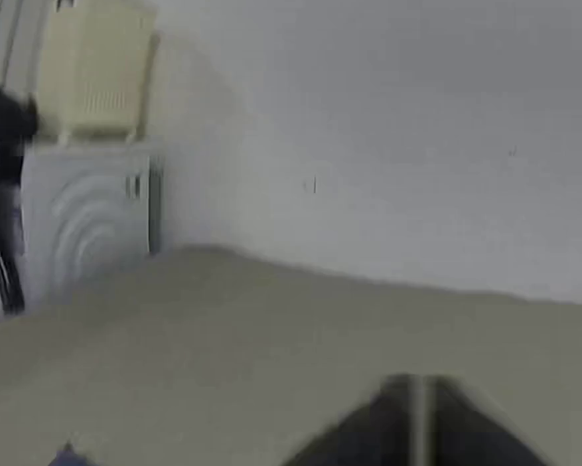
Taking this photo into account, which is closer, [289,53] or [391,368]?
[391,368]

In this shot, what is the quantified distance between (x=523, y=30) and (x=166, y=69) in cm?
133.4

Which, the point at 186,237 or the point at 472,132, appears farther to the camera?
the point at 186,237

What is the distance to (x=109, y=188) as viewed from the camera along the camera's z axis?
3.848 ft

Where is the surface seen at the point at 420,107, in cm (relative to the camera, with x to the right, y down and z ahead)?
(39.4, -40.3, 110.3)

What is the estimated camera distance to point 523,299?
105.4cm

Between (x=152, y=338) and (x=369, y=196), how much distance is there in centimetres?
79.2

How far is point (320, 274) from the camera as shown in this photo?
1.23 meters

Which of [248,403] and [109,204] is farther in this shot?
[109,204]

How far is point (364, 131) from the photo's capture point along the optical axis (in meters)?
1.18

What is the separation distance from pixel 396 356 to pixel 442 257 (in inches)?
21.82

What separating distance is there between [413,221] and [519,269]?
395 mm

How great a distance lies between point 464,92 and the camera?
1.04 m

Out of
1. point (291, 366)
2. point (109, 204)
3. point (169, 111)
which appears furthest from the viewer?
point (169, 111)

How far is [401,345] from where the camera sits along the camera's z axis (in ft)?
2.49

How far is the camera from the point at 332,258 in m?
1.28

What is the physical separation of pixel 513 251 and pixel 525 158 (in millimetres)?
316

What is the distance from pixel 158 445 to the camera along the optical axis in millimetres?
451

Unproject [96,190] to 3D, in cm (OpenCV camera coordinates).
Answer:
(-62.2, -12.1, 111.7)

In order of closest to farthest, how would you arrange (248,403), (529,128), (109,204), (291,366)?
(248,403) → (291,366) → (529,128) → (109,204)

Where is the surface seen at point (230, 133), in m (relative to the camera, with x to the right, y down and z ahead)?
(-0.231, -0.349, 1.350)

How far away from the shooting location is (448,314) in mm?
932

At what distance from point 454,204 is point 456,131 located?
0.24m
